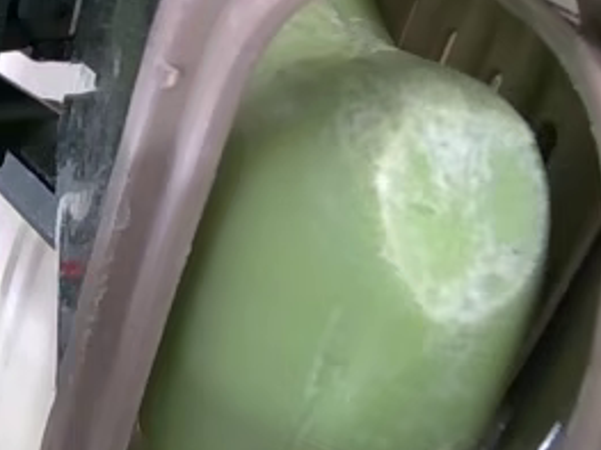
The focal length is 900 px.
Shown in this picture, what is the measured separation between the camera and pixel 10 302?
1.015 feet

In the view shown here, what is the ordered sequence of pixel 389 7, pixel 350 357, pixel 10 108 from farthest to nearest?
pixel 10 108 > pixel 389 7 > pixel 350 357

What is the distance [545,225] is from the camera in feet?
0.220

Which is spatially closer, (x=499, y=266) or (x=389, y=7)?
(x=499, y=266)

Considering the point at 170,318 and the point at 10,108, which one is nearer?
the point at 170,318

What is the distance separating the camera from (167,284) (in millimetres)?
64

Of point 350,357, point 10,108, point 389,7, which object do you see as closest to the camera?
point 350,357

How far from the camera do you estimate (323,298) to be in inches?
2.48

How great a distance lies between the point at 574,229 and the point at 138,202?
0.032m

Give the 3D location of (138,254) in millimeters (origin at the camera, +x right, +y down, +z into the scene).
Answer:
(-12, 2, 63)

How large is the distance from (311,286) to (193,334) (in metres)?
0.011

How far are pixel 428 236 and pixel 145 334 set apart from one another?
0.021 meters

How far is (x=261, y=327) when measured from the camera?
0.214 ft

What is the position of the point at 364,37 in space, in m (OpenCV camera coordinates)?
(0.005, -0.015, 0.073)

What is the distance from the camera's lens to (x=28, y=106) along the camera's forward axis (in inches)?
5.80

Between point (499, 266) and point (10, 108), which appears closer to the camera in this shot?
point (499, 266)

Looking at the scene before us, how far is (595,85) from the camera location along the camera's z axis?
0.216ft

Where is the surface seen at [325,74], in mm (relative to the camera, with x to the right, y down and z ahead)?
(2, -11, 67)

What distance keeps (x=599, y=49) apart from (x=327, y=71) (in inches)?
0.76

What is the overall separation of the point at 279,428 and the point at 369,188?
1.8 cm

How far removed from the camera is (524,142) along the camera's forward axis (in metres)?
0.067

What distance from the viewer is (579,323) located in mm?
68
